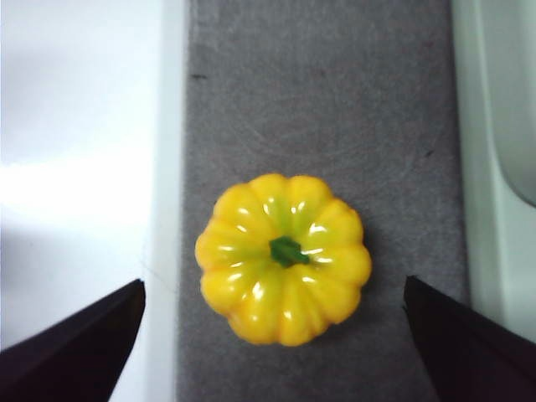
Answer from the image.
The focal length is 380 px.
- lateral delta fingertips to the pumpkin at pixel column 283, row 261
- 0.3 centimeters to the right
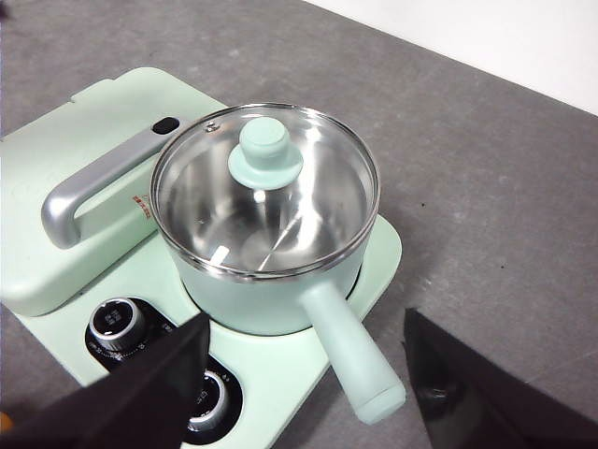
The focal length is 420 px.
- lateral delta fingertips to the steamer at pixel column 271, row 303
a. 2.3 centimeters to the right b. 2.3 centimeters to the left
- b
